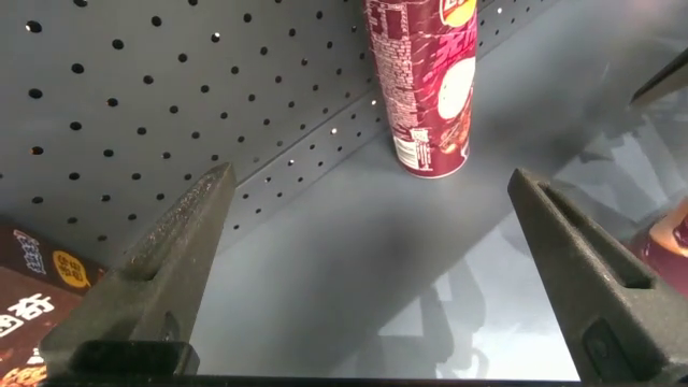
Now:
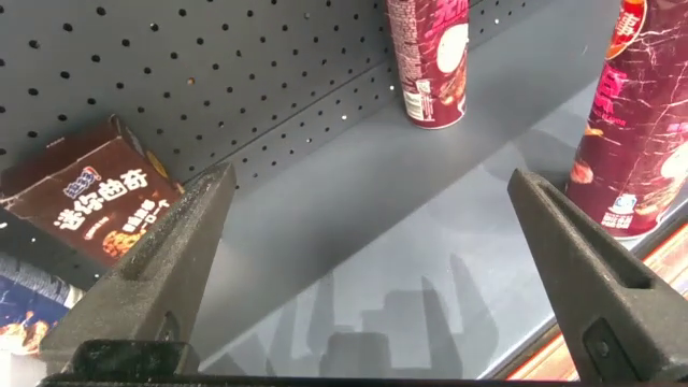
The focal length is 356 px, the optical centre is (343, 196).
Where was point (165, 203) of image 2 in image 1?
hidden
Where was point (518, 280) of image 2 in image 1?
out of view
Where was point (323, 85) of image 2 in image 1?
[291, 131]
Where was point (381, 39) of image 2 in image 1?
[362, 68]
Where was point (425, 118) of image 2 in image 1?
[421, 167]
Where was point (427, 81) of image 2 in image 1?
[424, 129]
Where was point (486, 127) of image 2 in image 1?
[495, 176]
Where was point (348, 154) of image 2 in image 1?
[328, 211]
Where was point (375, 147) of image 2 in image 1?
[361, 202]
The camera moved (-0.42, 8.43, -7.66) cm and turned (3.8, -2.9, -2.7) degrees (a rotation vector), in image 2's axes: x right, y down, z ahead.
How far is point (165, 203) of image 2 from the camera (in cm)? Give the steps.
In image 1: hidden, so can't triangulate
Estimated depth ~ 31.4 cm
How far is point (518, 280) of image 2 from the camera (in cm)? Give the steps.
In image 1: out of view, so can't triangulate
Estimated depth ~ 27.4 cm
